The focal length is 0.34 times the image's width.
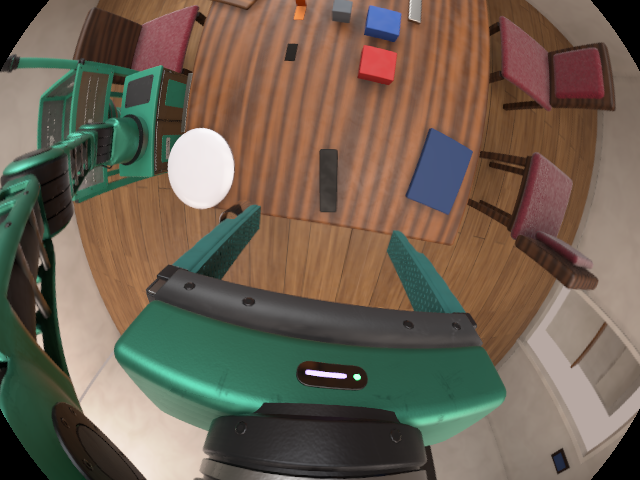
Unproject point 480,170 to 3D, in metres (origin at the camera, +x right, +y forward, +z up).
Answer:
(1.151, 1.213, 0.498)

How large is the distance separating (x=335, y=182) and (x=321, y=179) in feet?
0.128

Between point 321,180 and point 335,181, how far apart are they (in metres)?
0.038

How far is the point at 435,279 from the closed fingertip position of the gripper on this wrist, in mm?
113

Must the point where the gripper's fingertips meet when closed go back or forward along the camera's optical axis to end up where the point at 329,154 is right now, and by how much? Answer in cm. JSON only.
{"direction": "forward", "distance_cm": 34.3}

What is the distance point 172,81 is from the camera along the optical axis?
0.501m

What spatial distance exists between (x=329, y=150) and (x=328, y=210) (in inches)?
6.65

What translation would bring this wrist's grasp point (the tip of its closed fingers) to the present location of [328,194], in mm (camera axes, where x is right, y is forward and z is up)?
(18, 389, 116)

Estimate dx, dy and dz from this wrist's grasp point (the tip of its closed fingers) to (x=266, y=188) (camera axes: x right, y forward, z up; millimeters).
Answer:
(-162, 402, 139)

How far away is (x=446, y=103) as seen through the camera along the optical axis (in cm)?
47.4

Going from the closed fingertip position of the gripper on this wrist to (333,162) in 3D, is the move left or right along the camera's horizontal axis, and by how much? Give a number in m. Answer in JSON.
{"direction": "right", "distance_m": 0.030}

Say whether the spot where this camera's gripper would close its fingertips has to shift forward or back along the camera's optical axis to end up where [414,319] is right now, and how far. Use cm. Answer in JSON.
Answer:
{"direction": "back", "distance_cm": 13.2}

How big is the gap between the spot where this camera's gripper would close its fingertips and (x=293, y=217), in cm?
44.8

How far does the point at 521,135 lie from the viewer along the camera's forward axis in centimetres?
104.7

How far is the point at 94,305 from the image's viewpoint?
74.02 inches

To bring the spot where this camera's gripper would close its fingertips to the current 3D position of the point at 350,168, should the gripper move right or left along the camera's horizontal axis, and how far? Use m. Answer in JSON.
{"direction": "right", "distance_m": 0.078}

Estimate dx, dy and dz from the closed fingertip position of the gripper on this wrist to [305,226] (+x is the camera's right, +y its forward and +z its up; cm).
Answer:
(-10.3, 124.8, 8.0)

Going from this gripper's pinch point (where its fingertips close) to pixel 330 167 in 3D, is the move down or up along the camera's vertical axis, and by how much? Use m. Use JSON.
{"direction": "up", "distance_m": 0.185}

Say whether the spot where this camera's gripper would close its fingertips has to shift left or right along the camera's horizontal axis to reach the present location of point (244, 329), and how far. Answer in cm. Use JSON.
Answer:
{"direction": "left", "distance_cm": 2.8}

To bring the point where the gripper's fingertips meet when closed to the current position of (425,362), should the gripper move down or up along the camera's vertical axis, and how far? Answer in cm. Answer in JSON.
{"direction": "down", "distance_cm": 4.9}
